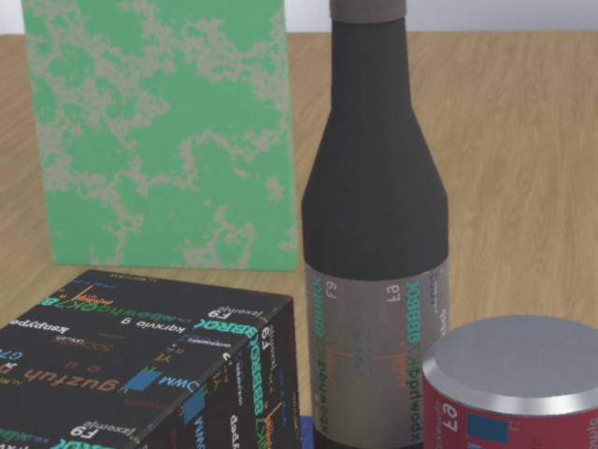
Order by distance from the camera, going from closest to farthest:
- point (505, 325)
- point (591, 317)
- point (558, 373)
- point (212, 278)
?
point (558, 373), point (505, 325), point (591, 317), point (212, 278)

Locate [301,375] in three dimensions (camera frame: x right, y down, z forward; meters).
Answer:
(0.004, 0.267, 2.378)

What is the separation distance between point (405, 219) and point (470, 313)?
2094 mm

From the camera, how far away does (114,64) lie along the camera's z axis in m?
2.739

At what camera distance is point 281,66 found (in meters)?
2.671

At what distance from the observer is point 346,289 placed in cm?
53.1

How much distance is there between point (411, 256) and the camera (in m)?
0.526

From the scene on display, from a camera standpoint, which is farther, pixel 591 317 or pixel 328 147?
pixel 591 317

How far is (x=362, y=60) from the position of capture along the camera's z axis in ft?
1.678

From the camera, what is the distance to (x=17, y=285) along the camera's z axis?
283.6cm

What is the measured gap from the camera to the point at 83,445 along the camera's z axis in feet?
0.780

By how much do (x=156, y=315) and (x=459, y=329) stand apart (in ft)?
0.731

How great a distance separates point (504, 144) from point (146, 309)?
3356 mm

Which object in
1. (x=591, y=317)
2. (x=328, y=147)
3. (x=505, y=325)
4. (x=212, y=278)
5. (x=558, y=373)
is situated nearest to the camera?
(x=558, y=373)

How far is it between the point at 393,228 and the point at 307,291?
2.08 inches

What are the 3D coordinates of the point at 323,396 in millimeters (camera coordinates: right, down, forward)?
(10, 71, 558)

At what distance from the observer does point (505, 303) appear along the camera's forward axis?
2.623 meters

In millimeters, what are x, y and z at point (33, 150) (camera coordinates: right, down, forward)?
(-745, -208, 3764)

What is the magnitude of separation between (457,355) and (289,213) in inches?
90.93

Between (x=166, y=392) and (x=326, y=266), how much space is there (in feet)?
0.920

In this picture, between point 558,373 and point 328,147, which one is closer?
point 558,373

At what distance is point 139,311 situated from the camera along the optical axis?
29.2 cm

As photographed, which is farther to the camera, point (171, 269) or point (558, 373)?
point (171, 269)
